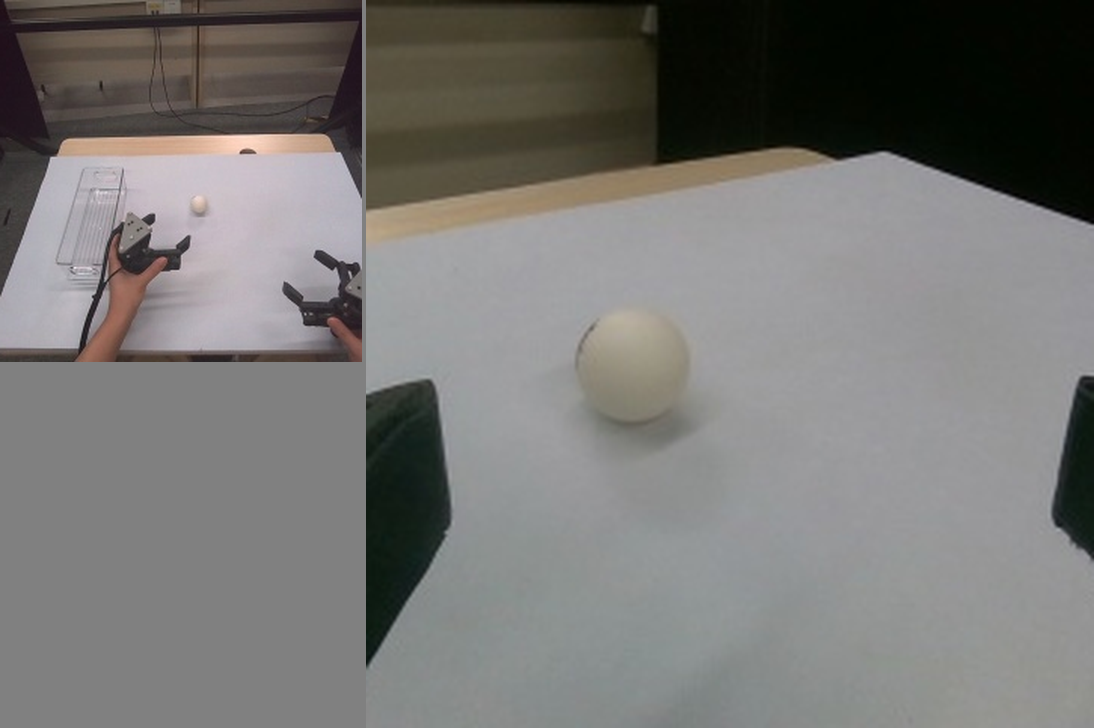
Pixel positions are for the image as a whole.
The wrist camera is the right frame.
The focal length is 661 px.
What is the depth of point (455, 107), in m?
1.432
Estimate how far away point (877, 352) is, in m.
0.292
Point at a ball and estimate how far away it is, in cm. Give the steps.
Location: (631, 365)
Opposite edges: (577, 366), (689, 366)
Size in the image = 689 − 577 = 112 px
Real size ≈ 3.8 cm
Distance from the camera = focal length × real size ÷ size in the image = 661 × 3.8 ÷ 112 = 22.4 cm
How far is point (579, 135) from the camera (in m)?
1.645
